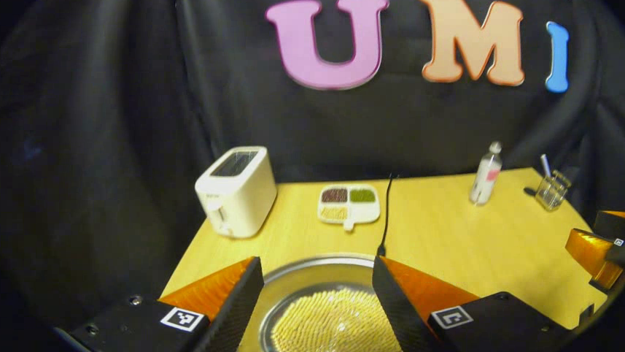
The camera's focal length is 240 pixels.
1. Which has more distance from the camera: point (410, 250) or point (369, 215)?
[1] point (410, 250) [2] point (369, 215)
[2]
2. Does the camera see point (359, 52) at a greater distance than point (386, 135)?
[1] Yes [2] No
[2]
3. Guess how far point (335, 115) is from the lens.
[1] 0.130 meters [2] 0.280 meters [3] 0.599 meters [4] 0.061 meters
[3]
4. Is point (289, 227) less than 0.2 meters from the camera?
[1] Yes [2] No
[2]
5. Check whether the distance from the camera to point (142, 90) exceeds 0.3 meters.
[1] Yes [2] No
[1]
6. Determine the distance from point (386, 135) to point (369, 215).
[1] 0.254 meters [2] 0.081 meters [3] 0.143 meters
[1]
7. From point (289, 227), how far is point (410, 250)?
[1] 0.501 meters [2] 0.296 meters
[2]
